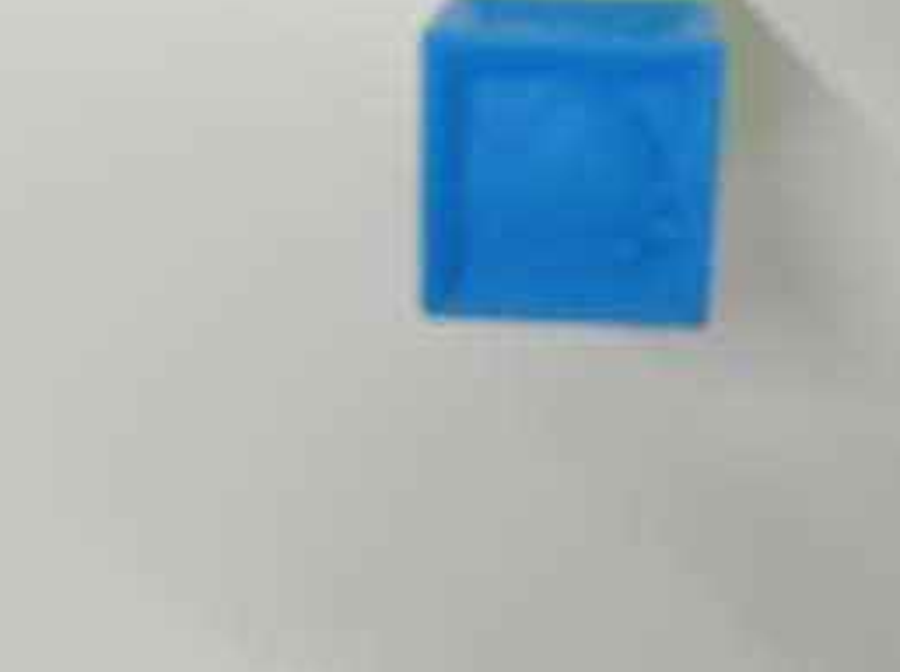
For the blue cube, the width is 53 mm.
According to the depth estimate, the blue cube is 319 mm from the camera.
